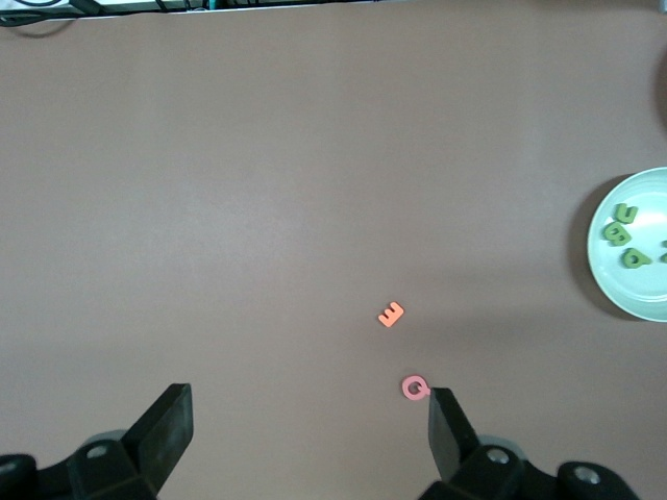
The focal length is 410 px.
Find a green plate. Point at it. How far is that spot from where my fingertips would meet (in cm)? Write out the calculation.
Where the fingertips would meet: at (311, 407), depth ≈ 16.4 cm
Green plate: at (636, 286), depth ≈ 53.4 cm
Forward = object depth - fingertip depth = 53.4 - 16.4 = 37.0 cm
Right of the fingertips ≈ 41.0 cm
Down from the fingertips ≈ -1.9 cm
Straight-line distance = √(forward² + right² + down²) = √(37.0² + 41.0² + (-1.9)²) = 55.3 cm
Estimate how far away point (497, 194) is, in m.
0.542
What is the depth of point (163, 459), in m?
0.126
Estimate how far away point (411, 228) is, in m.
0.545
